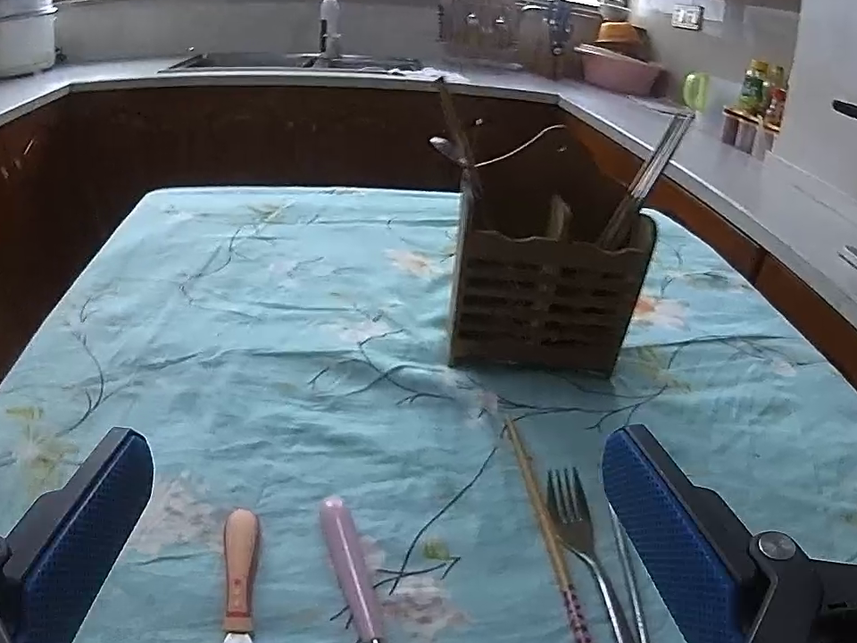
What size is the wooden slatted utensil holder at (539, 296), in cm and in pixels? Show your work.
Physical span ≈ 18.9 cm
Edge pixels: (544, 366), (566, 132)
Span in the image = √((566 - 544)² + (366 - 132)²) = 235 px
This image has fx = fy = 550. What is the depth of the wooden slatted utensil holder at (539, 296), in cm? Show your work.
Depth = focal length · physical span / span in the image = 550 · 18.9 / 235 = 44.2 cm
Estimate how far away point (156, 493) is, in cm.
29.7
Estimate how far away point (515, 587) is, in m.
0.258
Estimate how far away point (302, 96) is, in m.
1.441
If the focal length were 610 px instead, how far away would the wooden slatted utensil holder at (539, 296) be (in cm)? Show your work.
Depth = focal length · physical span / span in the image = 610 · 18.9 / 235 = 49.1 cm
